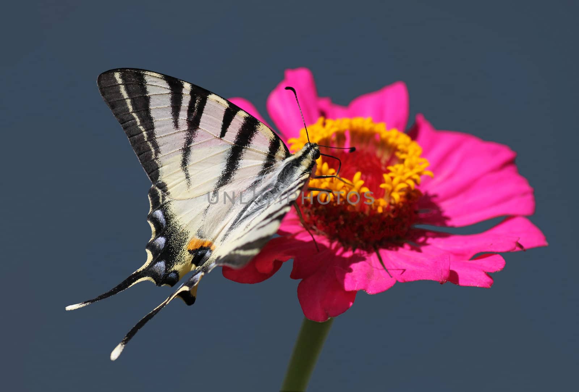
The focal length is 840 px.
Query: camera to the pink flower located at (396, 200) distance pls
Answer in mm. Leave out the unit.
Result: 151
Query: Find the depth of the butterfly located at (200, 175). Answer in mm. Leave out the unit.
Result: 146
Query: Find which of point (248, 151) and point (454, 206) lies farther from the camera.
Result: point (454, 206)
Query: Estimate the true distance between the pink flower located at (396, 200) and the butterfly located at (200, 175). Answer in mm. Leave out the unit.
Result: 35
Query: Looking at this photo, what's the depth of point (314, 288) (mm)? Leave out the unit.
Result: 136
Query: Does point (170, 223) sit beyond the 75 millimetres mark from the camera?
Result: yes
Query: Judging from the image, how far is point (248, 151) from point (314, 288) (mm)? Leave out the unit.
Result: 28
